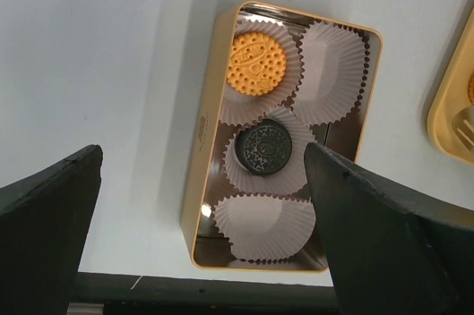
On a round trip from its current spot to the black cookie near [263, 147] and back, does the gripper's return leg head left in the camera view?
Answer:
Yes
To place a caption next to the black cookie near [263, 147] outside the gap between the black cookie near [263, 147] and the gripper, should it sit to the left or right of the black cookie near [263, 147]?
Answer:
Right
Suppose a robot drags the yellow tray near [473, 49] a little to the right. Relative to the image, is that toward the centre or away from the centre?
Answer:
Away from the centre
